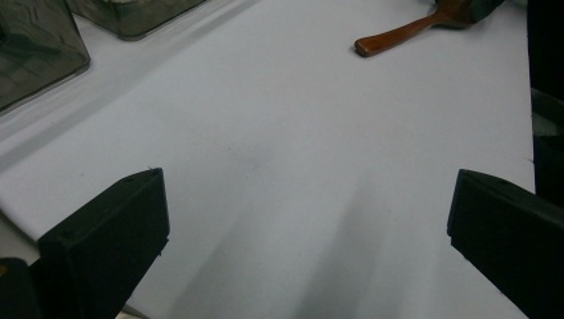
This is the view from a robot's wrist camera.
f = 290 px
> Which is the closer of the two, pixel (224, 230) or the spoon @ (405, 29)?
pixel (224, 230)
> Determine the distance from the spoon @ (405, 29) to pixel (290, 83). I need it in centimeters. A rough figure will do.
13 centimeters
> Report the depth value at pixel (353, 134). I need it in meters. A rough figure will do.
0.18 meters
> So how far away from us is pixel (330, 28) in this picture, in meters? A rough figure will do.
0.25 meters
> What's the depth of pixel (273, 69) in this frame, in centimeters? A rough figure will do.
20 centimeters
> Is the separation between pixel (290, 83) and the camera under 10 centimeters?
no
